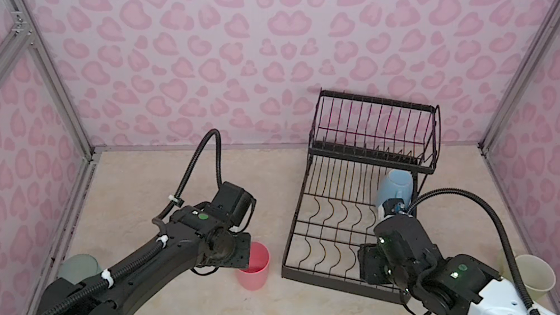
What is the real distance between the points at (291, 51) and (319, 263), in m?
0.52
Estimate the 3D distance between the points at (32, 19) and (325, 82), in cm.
70.8
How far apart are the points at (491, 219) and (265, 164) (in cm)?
66.8
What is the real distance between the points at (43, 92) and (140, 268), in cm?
74.6
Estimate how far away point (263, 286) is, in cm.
95.3
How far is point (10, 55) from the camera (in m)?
0.86
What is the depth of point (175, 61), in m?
1.05
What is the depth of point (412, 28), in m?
0.99
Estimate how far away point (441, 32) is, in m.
1.00
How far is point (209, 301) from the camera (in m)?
0.93
